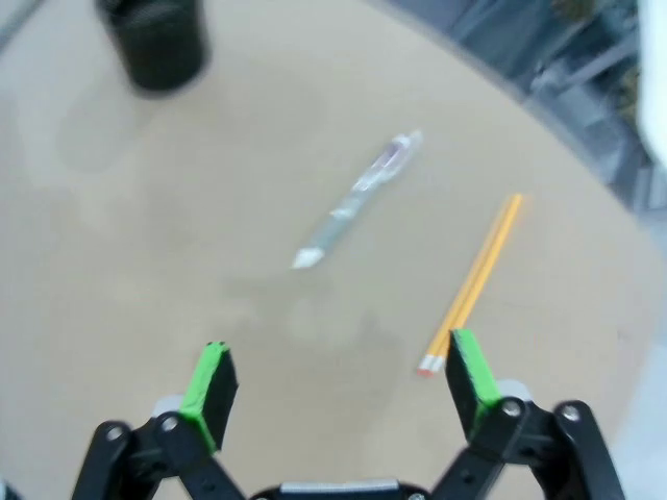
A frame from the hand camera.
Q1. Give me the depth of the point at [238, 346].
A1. It's 271 millimeters away.

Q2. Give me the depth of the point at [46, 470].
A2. It's 220 millimeters away.

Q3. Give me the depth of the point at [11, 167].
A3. It's 244 millimeters away.

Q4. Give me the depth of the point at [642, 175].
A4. It's 1551 millimeters away.

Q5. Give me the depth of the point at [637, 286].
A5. It's 359 millimeters away.

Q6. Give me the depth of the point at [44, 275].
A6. It's 244 millimeters away.

